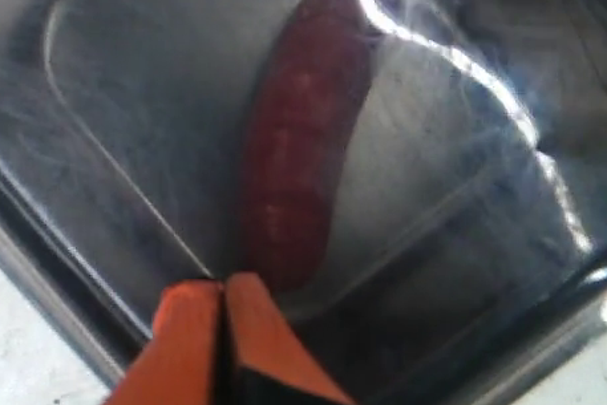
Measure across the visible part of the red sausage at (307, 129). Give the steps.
True size ≈ 2.6 cm
Opposite edges: (253, 115), (348, 141)
Size in pixels = sqrt((348 - 253)^2 + (141 - 115)^2) = 98 px
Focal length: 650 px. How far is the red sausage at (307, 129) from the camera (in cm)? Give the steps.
Distance = focal length * true size / size in pixels = 650 * 2.6 / 98 = 17.2 cm
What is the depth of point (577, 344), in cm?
13.1
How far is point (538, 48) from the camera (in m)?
0.176
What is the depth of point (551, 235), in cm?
18.2
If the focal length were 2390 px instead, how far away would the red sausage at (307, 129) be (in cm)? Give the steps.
Distance = focal length * true size / size in pixels = 2390 * 2.6 / 98 = 63.4 cm
